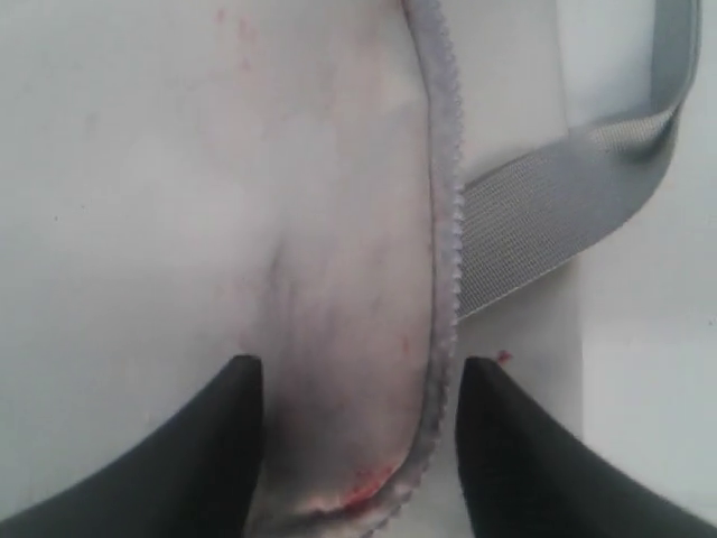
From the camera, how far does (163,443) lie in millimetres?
80

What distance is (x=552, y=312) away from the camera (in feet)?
0.600

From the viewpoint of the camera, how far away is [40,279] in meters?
0.159

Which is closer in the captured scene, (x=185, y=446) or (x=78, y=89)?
(x=185, y=446)

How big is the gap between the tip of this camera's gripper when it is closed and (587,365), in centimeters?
9.7

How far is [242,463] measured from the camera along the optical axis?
0.098 meters

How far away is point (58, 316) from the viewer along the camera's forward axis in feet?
0.511

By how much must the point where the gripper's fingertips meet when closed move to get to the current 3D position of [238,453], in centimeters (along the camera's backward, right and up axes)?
(2.5, -2.2, -0.4)

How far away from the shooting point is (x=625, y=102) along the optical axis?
19.1 cm

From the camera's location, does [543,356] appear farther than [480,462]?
Yes

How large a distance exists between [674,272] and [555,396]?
5.5 centimetres

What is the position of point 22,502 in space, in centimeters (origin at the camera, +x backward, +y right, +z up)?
(-14.7, -8.9, -6.8)

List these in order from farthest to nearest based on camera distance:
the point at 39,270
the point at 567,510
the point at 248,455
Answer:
the point at 39,270
the point at 248,455
the point at 567,510

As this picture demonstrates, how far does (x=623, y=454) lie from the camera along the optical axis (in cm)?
17.6

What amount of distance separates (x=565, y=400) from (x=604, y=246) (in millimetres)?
52

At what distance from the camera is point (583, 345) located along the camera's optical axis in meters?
0.182

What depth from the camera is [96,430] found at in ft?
0.489

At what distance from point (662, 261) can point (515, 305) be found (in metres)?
0.048

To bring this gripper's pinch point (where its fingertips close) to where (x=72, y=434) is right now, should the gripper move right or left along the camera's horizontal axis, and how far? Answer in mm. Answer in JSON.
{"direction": "left", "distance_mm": 78}

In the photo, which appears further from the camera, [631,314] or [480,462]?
[631,314]

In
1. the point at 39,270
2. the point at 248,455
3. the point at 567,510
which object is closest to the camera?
the point at 567,510

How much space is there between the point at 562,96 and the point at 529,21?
1.18 inches

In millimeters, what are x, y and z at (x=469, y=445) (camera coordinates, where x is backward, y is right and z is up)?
(-108, 22, -39)

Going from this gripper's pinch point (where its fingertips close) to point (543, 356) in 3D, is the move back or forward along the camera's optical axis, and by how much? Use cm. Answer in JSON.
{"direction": "forward", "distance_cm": 6.2}

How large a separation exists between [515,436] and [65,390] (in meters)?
0.123

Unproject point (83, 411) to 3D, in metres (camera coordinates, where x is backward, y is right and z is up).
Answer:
(-0.150, -0.074, -0.045)

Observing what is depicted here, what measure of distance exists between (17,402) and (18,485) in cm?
2.2
